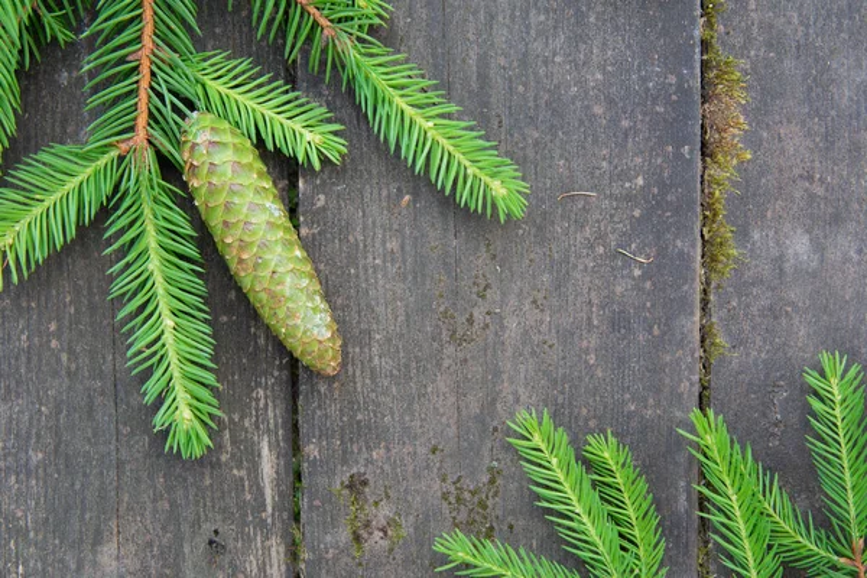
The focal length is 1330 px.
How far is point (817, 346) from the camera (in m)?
0.52
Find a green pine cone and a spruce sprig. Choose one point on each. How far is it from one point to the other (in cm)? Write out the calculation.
Green pine cone: pixel (259, 240), depth ≈ 47.1 cm
Spruce sprig: pixel (165, 305), depth ≈ 48.2 cm
Difference in the image plane ≈ 4.2 cm
Depth difference = 48.2 − 47.1 = 1.1 cm
Distance = √(difference in the image plane² + depth difference²) = √(4.2² + 1.1²) = 4.3 cm
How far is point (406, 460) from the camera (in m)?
0.51
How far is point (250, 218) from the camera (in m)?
0.47
